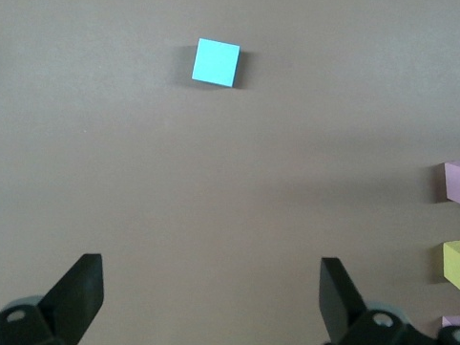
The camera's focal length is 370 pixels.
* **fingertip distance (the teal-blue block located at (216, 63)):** 40.6 centimeters.
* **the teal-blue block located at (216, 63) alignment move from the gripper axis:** Left by 1.7 centimeters; up by 13.5 centimeters.
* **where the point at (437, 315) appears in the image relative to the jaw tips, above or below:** Below.
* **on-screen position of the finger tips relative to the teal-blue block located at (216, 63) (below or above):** Below.
